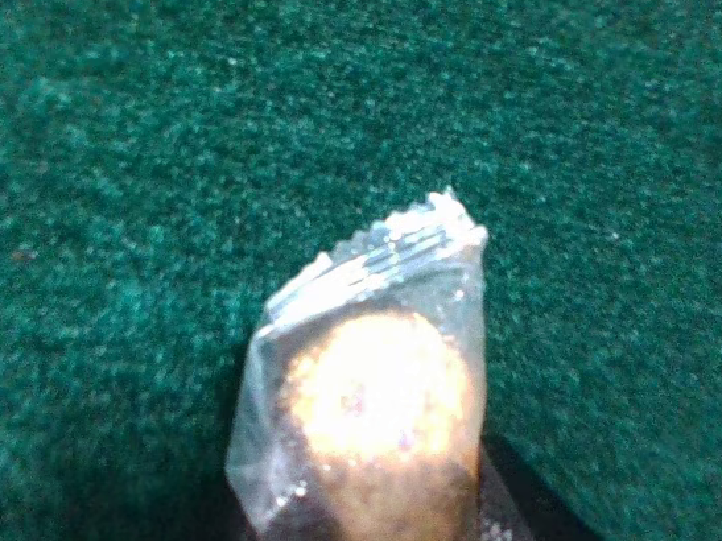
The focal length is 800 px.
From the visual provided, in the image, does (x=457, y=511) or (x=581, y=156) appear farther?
(x=581, y=156)

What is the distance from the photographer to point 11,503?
0.131 m

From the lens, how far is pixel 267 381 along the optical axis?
119 millimetres

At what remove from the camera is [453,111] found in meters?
0.129

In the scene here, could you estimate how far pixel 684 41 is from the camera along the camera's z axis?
133mm

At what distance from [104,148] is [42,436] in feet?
0.154

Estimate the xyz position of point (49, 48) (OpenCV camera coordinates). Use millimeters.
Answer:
(-44, -32, 116)

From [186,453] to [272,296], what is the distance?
0.100ft

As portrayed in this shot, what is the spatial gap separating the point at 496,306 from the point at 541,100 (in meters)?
0.035

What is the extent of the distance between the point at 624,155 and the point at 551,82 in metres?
0.018

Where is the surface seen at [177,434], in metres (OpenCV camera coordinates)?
(-0.030, 0.027, 0.133)

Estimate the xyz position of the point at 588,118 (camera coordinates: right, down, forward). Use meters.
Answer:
(0.037, -0.025, 0.133)

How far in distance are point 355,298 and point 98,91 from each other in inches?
1.90

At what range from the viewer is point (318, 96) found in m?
0.125

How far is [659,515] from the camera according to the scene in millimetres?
155

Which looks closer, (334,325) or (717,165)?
(334,325)

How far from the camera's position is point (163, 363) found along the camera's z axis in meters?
0.130

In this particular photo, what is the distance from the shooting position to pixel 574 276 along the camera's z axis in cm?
13.9

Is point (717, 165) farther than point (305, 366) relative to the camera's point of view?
Yes

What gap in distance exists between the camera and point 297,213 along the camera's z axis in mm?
127

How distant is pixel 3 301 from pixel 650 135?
107 mm
